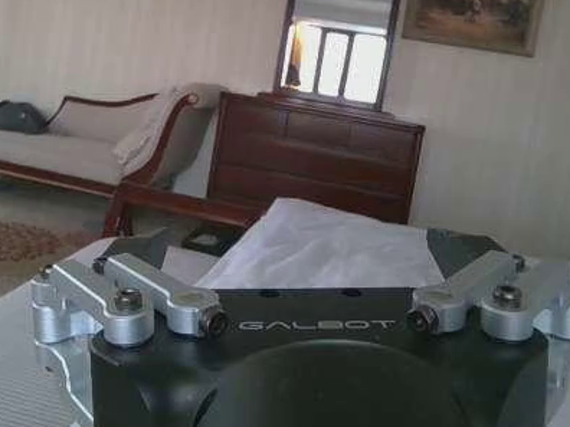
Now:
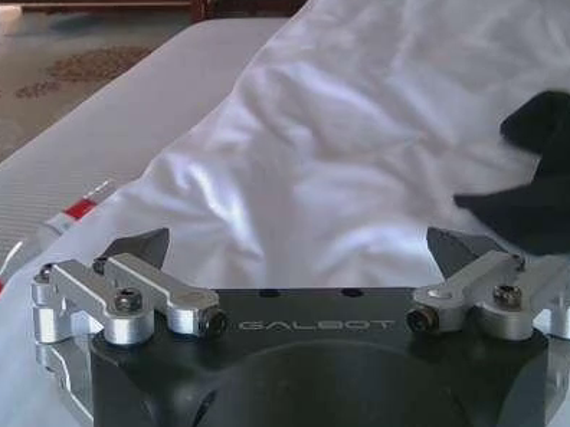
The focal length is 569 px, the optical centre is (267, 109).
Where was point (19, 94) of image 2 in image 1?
out of view
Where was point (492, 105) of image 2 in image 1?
out of view
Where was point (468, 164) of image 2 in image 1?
out of view
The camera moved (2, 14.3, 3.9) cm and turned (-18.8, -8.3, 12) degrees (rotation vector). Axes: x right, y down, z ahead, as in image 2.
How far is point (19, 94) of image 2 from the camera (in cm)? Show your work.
Same point in image 1: out of view, so can't triangulate
Depth by eye ~ 256.6 cm
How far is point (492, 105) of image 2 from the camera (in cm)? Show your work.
Same point in image 1: out of view, so can't triangulate
Depth by eye ~ 56.1 cm
